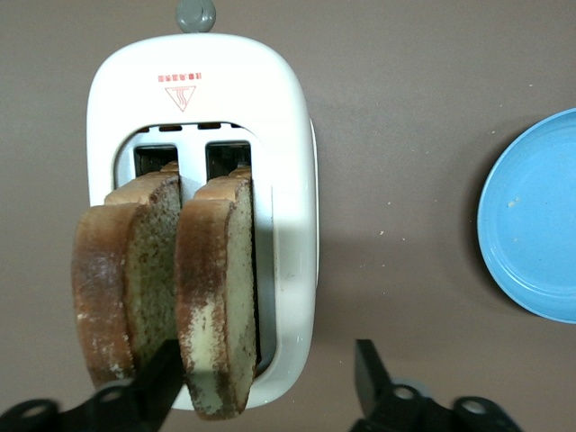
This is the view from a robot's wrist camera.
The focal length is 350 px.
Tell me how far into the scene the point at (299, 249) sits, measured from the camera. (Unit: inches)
Estimated at 7.7 in.
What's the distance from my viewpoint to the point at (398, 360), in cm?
Looks like 36.3 cm.
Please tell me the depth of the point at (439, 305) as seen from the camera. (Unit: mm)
I'd estimate 353 mm.
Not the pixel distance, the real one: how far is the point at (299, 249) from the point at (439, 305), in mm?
roughly 227 mm
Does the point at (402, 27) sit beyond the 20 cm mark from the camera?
Yes
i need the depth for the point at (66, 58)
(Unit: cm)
35.0 cm.
